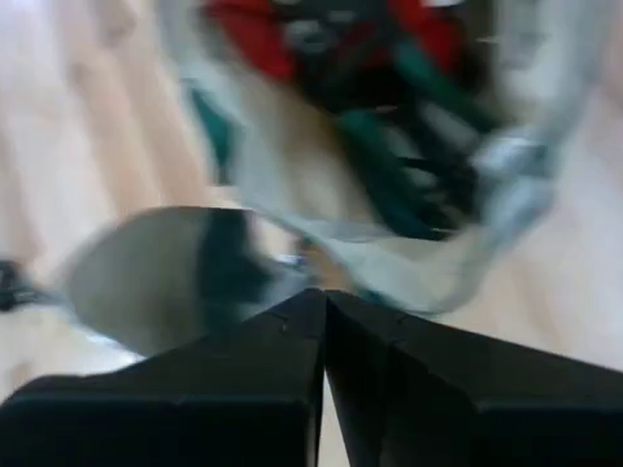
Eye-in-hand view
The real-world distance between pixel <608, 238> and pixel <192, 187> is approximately 24.1 cm.
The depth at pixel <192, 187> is 29.1 cm.
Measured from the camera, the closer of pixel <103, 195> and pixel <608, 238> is pixel <608, 238>.
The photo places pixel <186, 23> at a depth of 14.7 cm.
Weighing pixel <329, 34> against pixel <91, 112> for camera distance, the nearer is pixel <329, 34>.
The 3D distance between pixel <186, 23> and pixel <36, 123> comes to 28.5 cm.
